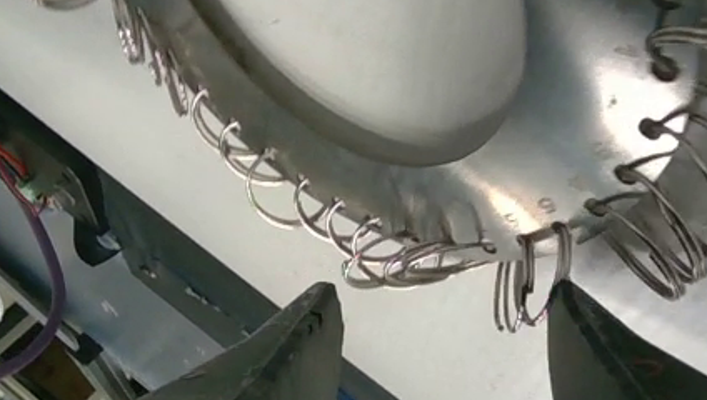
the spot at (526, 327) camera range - 17.9 cm.
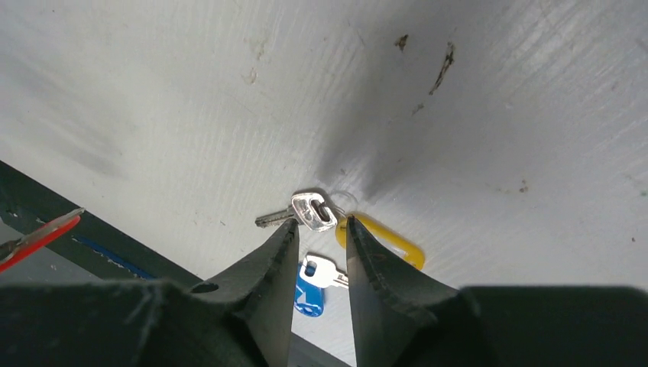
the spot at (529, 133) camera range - 11.0 cm.
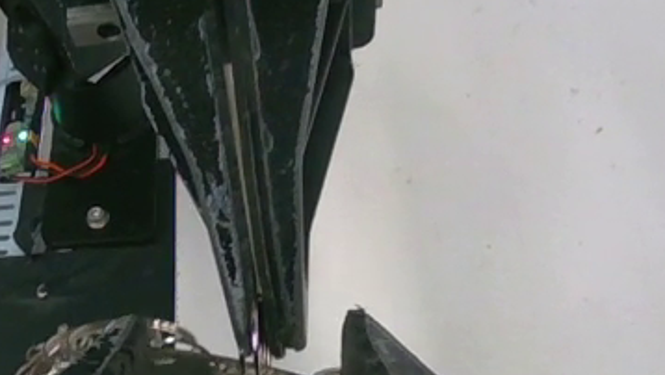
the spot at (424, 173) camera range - 51.5 cm.
